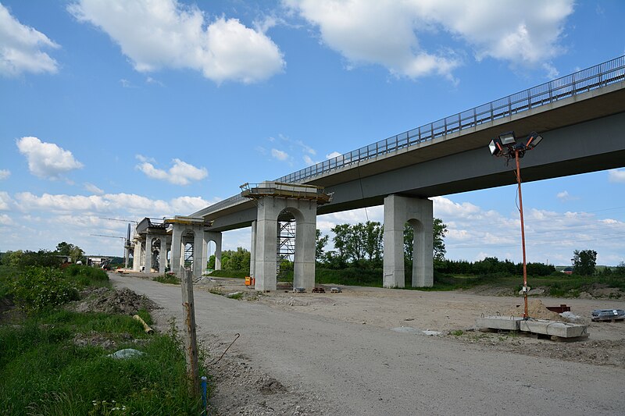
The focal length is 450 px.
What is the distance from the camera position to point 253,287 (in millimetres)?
39969

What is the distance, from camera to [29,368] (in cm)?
755

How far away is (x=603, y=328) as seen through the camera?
1427 centimetres

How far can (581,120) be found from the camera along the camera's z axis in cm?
2409

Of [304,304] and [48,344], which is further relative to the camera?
[304,304]

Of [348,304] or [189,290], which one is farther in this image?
[348,304]

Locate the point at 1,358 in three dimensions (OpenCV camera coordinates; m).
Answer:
(-6.54, 3.17, 9.37)

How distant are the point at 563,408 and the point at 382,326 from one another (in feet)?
31.1

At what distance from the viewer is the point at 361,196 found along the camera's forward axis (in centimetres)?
4153

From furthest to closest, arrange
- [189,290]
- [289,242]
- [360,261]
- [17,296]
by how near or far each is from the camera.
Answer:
[360,261], [289,242], [17,296], [189,290]

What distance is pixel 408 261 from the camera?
59.5m

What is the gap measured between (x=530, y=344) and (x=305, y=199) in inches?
977

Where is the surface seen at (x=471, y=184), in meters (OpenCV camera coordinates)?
(11.70, -1.73, 32.84)

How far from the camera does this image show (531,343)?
11.4 metres

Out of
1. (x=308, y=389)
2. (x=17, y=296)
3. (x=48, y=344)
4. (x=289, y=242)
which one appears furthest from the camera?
(x=289, y=242)

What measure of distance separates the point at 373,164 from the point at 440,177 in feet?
18.7

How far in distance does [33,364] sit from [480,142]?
27542 mm

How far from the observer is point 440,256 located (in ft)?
225

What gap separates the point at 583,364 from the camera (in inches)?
356

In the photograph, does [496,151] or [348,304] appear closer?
[496,151]

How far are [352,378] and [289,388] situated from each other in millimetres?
1227

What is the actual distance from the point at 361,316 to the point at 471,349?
8.19 m

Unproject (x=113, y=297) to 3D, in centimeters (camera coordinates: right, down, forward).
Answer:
(-849, 384, 1905)
